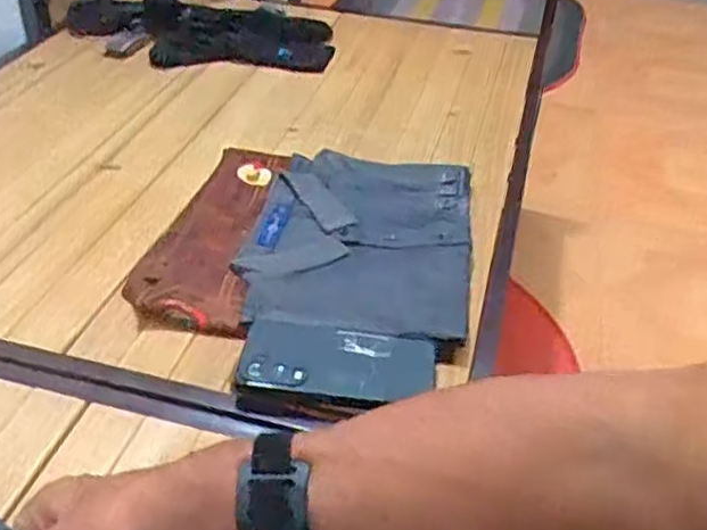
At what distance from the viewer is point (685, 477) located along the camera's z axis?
32.3 centimetres

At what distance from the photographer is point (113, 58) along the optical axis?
3.713 ft

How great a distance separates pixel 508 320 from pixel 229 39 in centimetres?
65.9

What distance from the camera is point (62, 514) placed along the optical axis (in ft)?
1.325

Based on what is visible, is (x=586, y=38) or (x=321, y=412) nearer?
(x=321, y=412)

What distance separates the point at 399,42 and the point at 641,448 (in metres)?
1.056

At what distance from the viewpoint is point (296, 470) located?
37.4 cm

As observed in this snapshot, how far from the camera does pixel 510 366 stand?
4.389ft

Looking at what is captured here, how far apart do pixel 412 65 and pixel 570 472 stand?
43.23 inches

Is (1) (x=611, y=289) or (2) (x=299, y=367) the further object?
(1) (x=611, y=289)

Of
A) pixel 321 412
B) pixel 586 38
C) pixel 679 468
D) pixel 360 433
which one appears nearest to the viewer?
pixel 679 468

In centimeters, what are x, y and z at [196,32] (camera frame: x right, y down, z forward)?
(-24.4, -36.2, 117.5)

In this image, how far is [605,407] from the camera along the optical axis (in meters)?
0.341

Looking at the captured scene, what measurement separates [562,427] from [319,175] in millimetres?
570

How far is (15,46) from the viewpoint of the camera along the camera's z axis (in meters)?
1.158

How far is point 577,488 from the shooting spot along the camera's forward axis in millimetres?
342

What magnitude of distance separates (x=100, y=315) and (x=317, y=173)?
29.1 cm

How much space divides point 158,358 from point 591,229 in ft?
3.232

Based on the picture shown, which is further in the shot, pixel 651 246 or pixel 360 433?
pixel 651 246

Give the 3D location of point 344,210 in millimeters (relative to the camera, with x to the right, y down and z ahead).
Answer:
(-10, -59, 822)

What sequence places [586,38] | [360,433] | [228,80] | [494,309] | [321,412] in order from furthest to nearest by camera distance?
1. [586,38]
2. [494,309]
3. [228,80]
4. [321,412]
5. [360,433]

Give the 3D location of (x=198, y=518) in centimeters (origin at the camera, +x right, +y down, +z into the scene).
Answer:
(-7.6, 12.4, 37.6)

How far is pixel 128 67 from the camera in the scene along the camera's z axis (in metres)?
1.109
